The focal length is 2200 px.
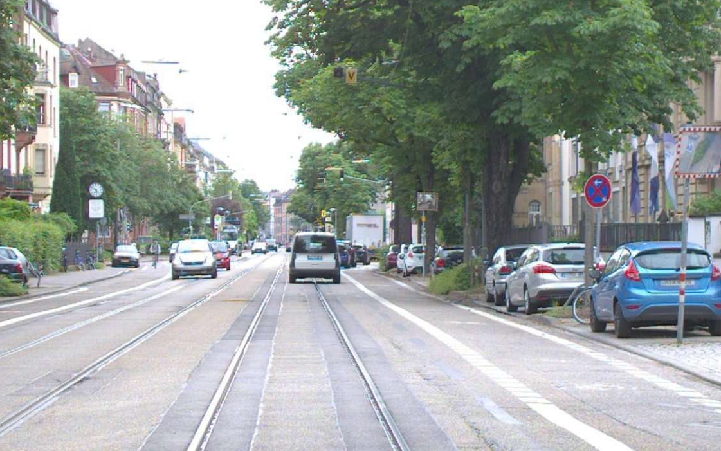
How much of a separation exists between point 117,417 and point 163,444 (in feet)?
7.82

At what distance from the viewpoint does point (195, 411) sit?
1886 centimetres

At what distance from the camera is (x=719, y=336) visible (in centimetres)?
3264

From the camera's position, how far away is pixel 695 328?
31315mm

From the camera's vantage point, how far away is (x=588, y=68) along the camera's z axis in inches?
1609

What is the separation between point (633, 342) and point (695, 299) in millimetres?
1481

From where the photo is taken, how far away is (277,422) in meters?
17.7

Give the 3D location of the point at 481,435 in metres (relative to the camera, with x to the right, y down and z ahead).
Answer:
(0.92, 1.58, 16.70)

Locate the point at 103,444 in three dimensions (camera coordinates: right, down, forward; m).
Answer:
(-1.83, 1.55, 15.66)

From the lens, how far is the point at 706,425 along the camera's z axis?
1854cm

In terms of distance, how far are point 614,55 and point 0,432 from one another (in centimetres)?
2507

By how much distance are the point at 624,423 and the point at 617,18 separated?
75.2 feet

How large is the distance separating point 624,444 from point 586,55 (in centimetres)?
2586

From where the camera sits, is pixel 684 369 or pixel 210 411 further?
pixel 684 369

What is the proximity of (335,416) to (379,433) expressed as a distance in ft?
5.16

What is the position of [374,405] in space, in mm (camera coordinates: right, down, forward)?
(124, 1588, 19504)

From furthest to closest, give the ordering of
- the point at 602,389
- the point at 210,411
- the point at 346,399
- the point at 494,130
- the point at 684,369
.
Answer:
the point at 494,130 → the point at 684,369 → the point at 602,389 → the point at 346,399 → the point at 210,411

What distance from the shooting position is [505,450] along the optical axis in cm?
1569

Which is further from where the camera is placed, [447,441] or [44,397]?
[44,397]

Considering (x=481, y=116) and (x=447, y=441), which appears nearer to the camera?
(x=447, y=441)

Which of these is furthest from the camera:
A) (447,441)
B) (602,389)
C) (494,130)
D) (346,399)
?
(494,130)

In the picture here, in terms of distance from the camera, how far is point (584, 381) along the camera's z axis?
2362 centimetres

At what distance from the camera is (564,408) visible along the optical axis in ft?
65.2
